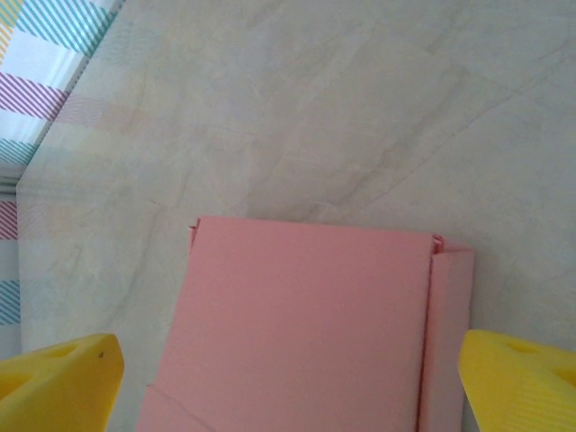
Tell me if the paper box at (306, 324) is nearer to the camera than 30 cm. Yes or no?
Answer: Yes
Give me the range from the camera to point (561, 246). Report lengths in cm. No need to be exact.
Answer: Around 13 cm
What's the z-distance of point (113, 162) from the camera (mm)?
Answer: Around 410 mm
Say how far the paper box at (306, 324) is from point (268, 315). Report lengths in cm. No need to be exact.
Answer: Around 2 cm
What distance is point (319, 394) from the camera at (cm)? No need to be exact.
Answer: Around 14 cm
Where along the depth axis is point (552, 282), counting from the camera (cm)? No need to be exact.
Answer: Around 14 cm
